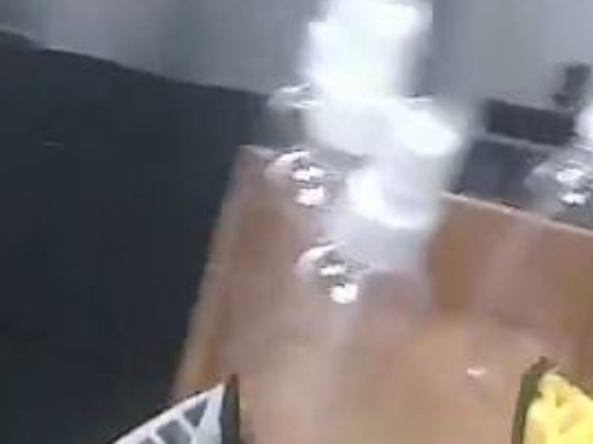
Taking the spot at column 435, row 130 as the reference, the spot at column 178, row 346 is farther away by 13.0 cm.
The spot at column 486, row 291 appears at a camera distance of 39.4 cm.
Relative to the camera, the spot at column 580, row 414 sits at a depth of 11.5 cm.
